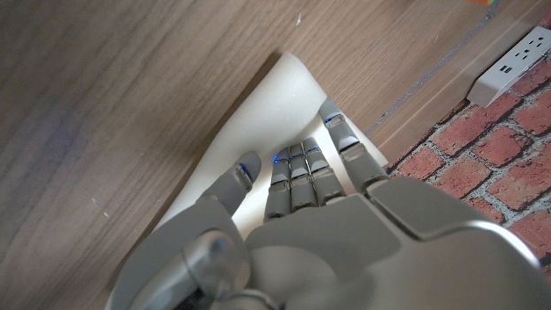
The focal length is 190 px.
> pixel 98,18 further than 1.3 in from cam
Yes.
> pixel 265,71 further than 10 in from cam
No.
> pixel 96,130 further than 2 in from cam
Yes.
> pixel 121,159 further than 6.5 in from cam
No.
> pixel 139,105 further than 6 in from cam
No.
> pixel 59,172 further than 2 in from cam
Yes.
